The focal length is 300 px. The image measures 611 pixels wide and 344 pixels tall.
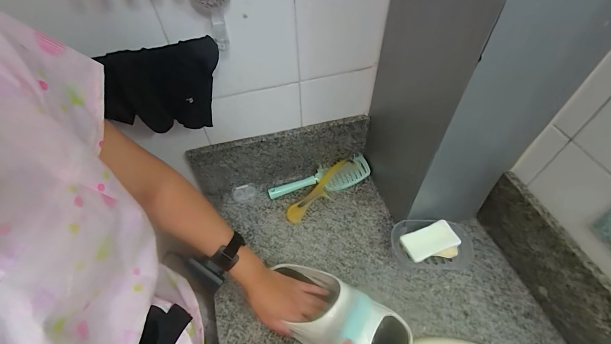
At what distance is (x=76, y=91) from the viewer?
29.5 centimetres

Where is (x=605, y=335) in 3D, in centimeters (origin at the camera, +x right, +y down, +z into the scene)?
(45.6, 24.8, 45.1)

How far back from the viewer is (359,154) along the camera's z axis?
2.430 ft

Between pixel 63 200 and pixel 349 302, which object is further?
pixel 349 302

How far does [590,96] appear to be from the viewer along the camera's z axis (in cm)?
40.8

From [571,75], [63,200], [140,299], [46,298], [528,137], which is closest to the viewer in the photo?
[46,298]

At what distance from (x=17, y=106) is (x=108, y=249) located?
0.135 metres

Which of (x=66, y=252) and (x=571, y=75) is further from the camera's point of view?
(x=571, y=75)

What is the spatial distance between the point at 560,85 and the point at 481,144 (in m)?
0.148

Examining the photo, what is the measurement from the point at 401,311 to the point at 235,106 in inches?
19.51

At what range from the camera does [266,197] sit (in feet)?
2.329

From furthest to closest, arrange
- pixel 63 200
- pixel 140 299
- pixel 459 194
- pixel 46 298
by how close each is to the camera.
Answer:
pixel 459 194
pixel 140 299
pixel 63 200
pixel 46 298

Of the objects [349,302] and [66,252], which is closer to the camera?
[66,252]

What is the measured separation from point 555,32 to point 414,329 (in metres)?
0.496

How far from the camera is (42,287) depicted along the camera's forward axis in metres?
0.208

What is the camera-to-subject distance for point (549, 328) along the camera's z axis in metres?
0.529

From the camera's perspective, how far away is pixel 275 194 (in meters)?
0.700

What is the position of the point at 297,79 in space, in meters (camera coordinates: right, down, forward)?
(-0.015, -0.173, 0.554)

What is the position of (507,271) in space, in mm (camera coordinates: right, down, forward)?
(404, 199, 593)

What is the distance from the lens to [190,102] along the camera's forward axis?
1.460 ft

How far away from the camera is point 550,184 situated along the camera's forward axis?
1.820 ft

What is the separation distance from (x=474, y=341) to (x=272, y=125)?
1.803 feet

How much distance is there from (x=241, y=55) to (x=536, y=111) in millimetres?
478
